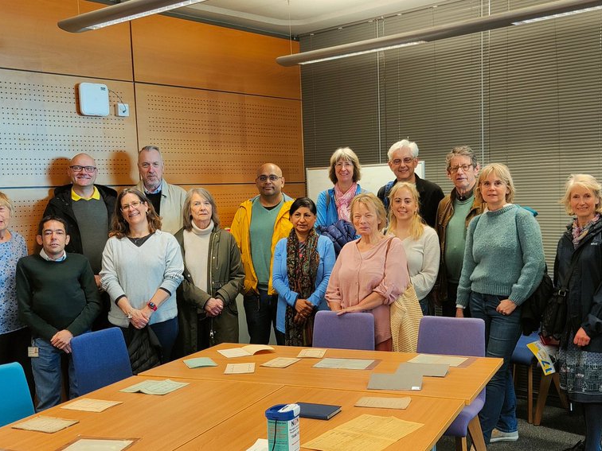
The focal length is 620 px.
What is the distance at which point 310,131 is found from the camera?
6.73 m

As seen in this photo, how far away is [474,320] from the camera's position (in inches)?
129

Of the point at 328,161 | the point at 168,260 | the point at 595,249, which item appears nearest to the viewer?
the point at 595,249

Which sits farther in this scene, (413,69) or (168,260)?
(413,69)

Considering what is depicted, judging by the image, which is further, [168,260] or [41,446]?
[168,260]

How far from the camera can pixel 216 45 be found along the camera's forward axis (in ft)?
19.8

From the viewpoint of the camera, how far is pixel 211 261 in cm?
448

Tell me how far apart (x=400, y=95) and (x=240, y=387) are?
3.95 metres

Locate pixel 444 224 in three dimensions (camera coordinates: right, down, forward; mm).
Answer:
(1022, -6, 4305)

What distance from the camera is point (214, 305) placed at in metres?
4.40

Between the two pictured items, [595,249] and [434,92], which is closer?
[595,249]

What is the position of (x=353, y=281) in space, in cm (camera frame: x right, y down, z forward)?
(33, 35, 381)

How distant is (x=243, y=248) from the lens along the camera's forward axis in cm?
491

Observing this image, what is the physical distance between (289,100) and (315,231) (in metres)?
2.65

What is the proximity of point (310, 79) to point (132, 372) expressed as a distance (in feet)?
12.7

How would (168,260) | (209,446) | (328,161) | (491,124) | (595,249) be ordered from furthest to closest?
1. (328,161)
2. (491,124)
3. (168,260)
4. (595,249)
5. (209,446)

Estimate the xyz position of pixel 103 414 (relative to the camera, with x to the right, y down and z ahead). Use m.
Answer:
(-0.77, 0.74, 2.52)

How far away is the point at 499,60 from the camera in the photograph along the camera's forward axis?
5.17m

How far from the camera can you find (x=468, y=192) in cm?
421

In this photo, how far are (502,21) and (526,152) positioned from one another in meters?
1.40

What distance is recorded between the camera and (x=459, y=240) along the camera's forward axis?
4137 millimetres

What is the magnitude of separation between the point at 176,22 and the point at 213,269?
2.55 m

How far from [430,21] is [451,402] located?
4185mm
